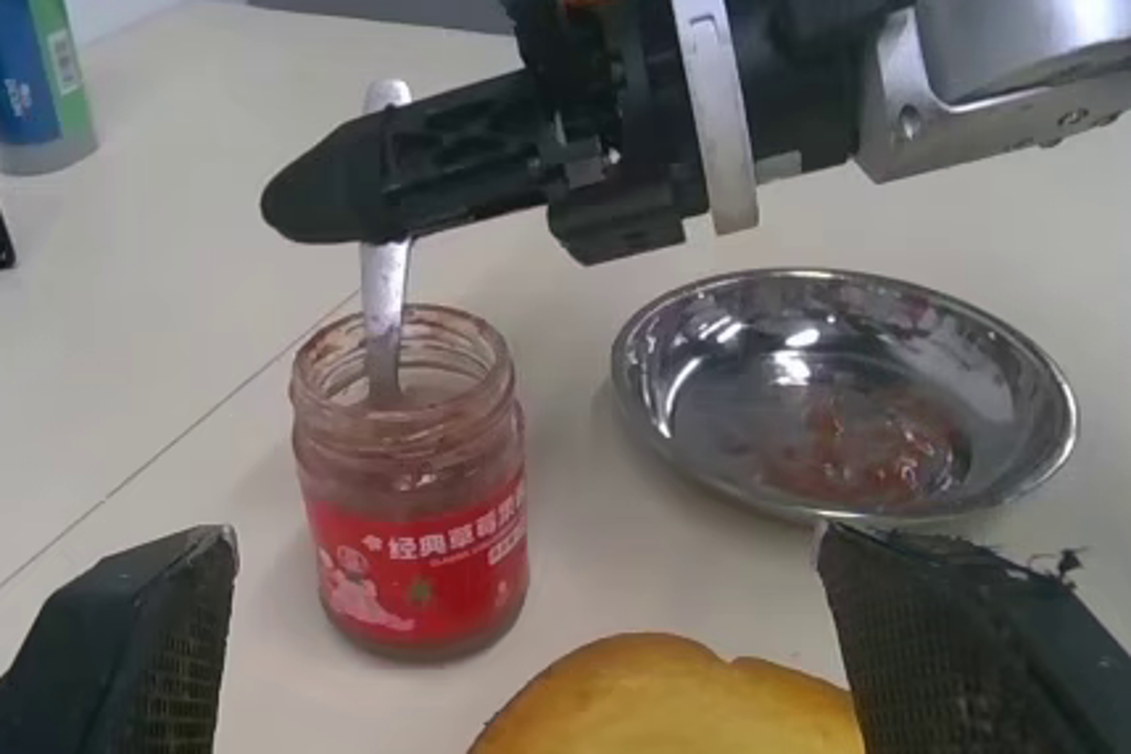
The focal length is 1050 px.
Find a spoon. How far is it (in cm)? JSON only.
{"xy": [380, 259], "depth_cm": 24.4}
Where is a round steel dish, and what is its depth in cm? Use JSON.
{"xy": [821, 394], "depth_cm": 35.0}
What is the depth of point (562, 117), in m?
0.221
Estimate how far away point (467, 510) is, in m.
0.247
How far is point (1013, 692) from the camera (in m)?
0.069
